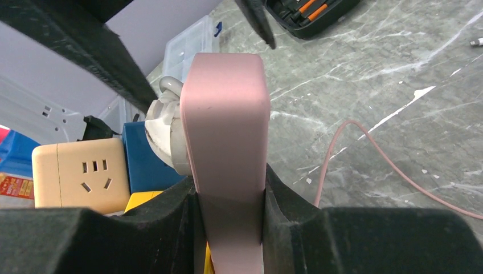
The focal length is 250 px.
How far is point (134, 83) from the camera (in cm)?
12.5
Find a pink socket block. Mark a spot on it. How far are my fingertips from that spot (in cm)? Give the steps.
Where the fingertips would meet: at (236, 167), depth ≈ 14.9 cm
Pink socket block: at (225, 99), depth ≈ 7.3 cm
Ahead = object depth - fingertip depth = 7.3 - 14.9 = -7.6 cm
Right of the fingertips ≈ 0.0 cm
Down from the fingertips ≈ -2.9 cm
Distance = √(ahead² + right² + down²) = √((-7.6)² + 0.0² + (-2.9)²) = 8.1 cm
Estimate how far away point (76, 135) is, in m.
0.41
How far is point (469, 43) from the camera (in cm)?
27.0
